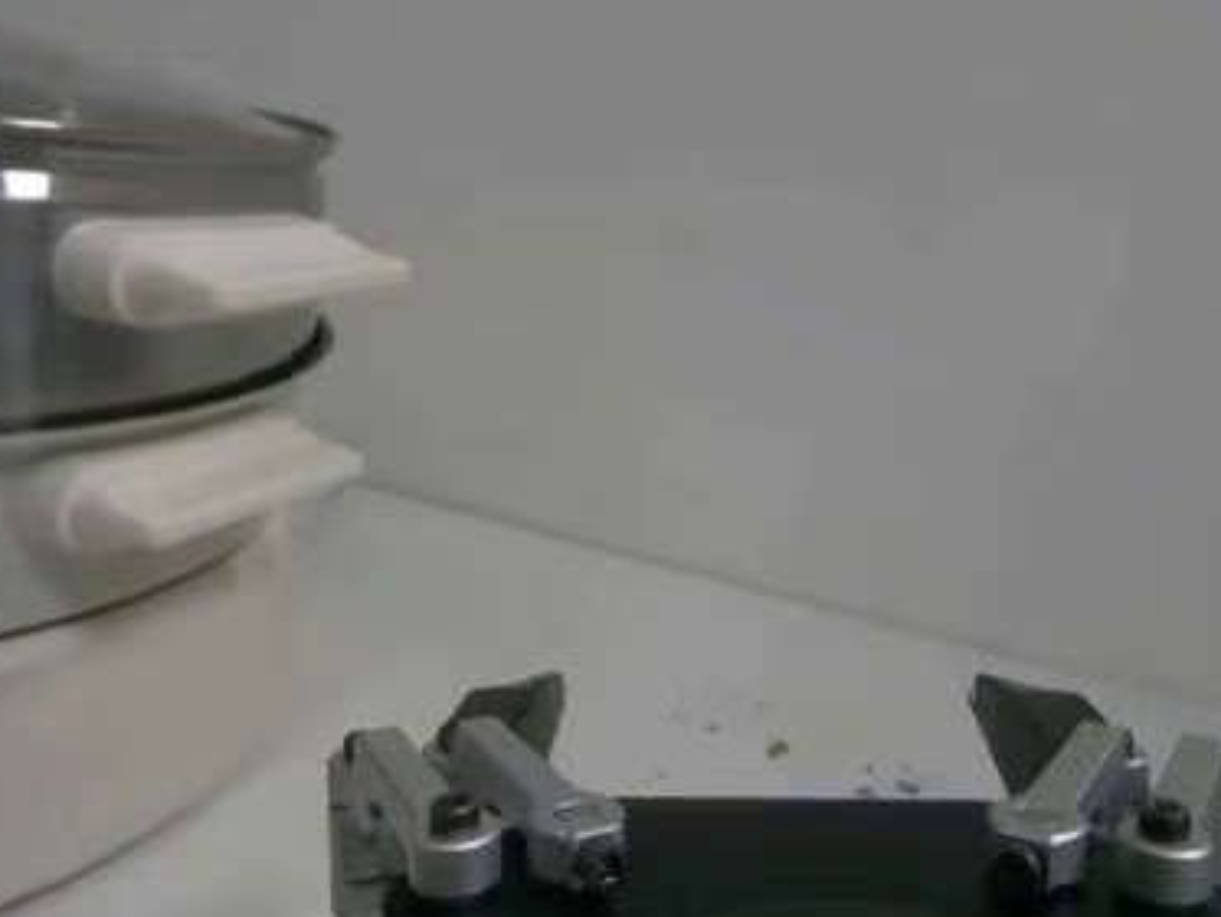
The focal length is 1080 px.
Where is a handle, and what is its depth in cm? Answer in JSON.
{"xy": [155, 273], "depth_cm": 24.9}
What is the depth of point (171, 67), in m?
0.634
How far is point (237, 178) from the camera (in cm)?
29.2
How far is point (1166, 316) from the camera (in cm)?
51.5
